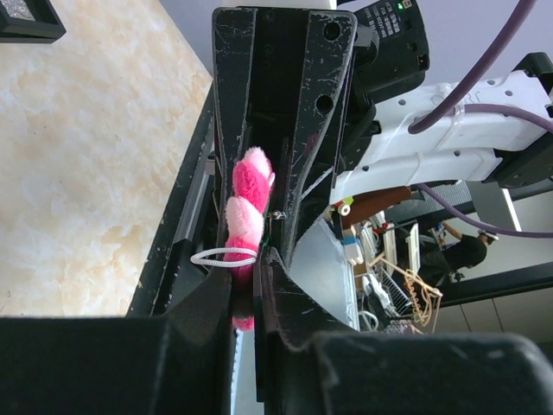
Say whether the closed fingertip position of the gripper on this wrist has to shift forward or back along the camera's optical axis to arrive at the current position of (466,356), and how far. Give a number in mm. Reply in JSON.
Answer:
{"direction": "back", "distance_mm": 114}

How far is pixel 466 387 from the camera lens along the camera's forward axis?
0.107 ft

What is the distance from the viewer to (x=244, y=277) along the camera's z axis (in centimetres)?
12.1

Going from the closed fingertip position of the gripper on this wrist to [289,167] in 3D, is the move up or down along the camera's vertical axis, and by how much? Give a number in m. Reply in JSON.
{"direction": "up", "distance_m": 0.037}

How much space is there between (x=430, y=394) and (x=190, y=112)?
524mm

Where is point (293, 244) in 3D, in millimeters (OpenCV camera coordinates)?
(7, 17, 174)

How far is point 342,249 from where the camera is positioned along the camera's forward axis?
3.235ft

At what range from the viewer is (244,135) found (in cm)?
17.1

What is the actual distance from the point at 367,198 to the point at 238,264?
2.880 feet

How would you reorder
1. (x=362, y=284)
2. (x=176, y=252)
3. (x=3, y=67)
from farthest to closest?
(x=362, y=284) > (x=176, y=252) > (x=3, y=67)

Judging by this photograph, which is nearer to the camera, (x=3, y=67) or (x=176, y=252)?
(x=3, y=67)

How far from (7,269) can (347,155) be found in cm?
27.7

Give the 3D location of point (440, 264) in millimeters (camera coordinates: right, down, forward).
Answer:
(1769, 614, 4172)

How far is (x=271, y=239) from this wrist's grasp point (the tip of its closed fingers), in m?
0.01

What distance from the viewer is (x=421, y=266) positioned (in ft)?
13.64

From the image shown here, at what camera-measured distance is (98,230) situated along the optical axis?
1.025ft

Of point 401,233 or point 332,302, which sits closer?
point 332,302

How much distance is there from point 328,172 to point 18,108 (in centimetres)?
24.9

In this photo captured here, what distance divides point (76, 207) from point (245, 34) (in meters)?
0.21

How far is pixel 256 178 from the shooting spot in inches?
5.09

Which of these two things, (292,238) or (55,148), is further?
(55,148)

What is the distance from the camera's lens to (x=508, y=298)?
394.0 cm

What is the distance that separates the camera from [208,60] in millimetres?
651

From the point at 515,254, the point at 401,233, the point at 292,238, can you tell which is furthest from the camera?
the point at 515,254

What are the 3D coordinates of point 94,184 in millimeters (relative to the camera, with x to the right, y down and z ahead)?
(-164, -21, 324)

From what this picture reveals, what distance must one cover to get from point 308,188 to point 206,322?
0.12 m

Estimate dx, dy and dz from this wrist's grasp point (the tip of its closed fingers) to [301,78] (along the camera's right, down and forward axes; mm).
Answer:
(22, -82, 32)
